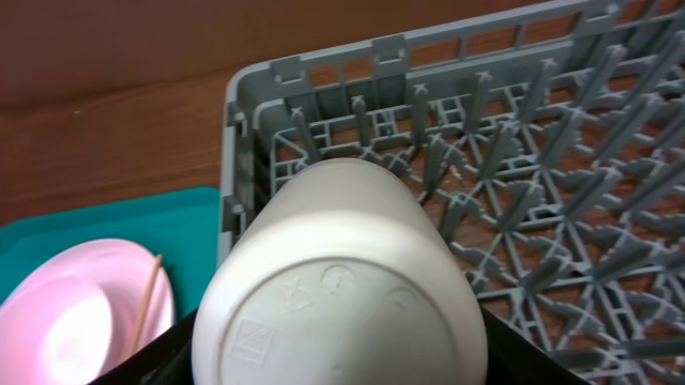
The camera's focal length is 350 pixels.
- Range to the spot at x=252, y=97? In centimetres, please.
- That's 33.7 cm.
- The spot at x=581, y=263 and the spot at x=503, y=116: which one is nearer to the camera?
- The spot at x=581, y=263 is closest.
- What distance is the spot at x=541, y=283 from the camera at? In centimetres, please.
- About 26.2 cm from the camera.
- the camera and the spot at x=227, y=220 more than 20 cm apart? Write 1 for yes and 0 for no.
- 1
- how far is the spot at x=227, y=220 from the spot at x=580, y=365 in real life
In centimetres, please.
- Just about 26.5 cm.
